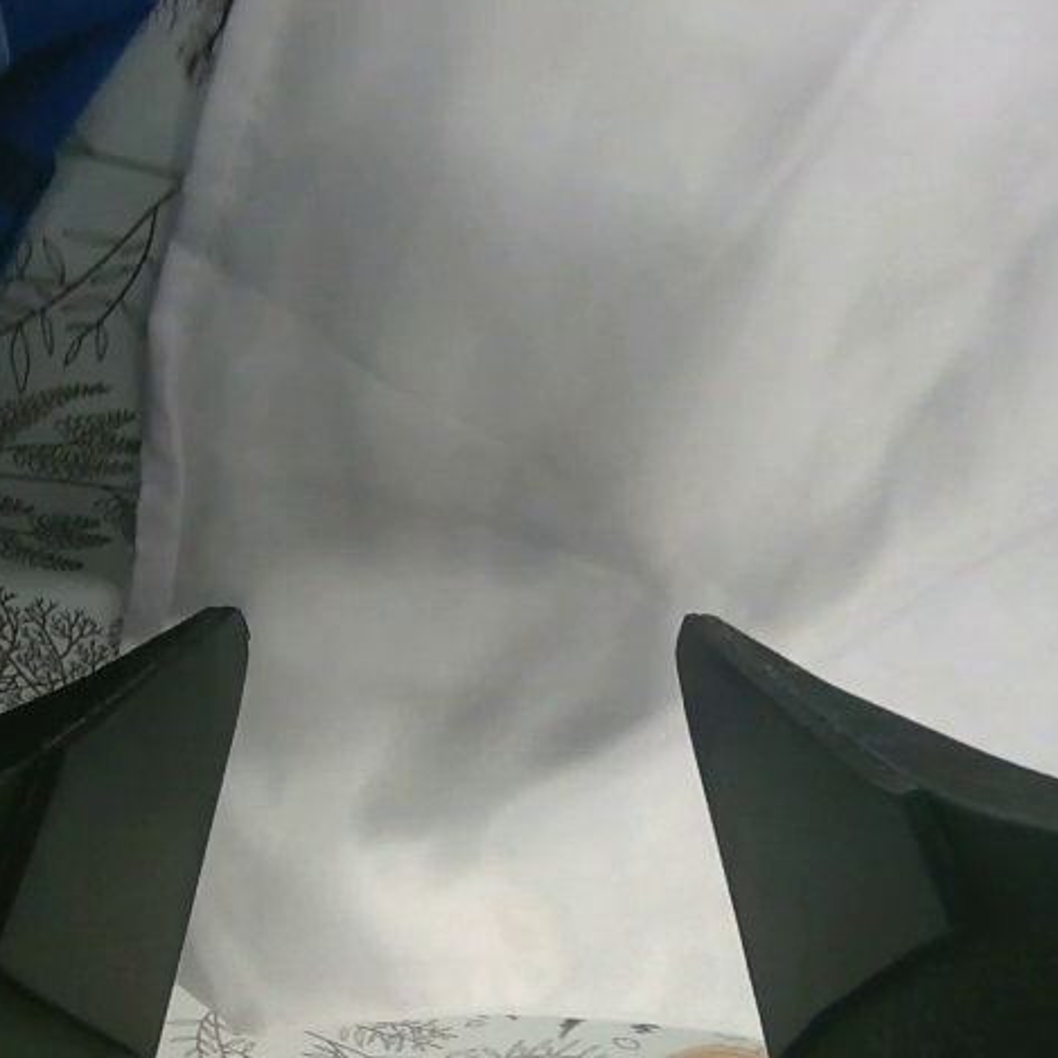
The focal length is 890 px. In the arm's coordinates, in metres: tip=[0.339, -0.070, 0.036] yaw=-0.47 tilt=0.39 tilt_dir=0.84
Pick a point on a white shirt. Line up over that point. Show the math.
White shirt: at (666, 314)
Going straight down, the gripper lands at: (451, 586)
Gap right in the picture: about 0.033 m
Gap up in the picture: about 0.049 m
Picture right, in the arm's axes = (cos(yaw), sin(yaw)) = (cos(-0.47), sin(-0.47)) = (0.892, -0.453)
Picture up, in the arm's axes = (-sin(yaw), cos(yaw)) = (0.453, 0.892)
Move = gap right * picture right + gap up * picture up = 0.033 * (0.892, -0.453) + 0.049 * (0.453, 0.892) = (0.052, 0.029) m
Goal = tip + move = (0.339, -0.070) + (0.052, 0.029) = (0.391, -0.041) m
Length of the move = sqrt(0.052^2 + 0.029^2) = 0.060 m
Lined up before the move (within 0.02 m)? 0.060 >= 0.02, so no
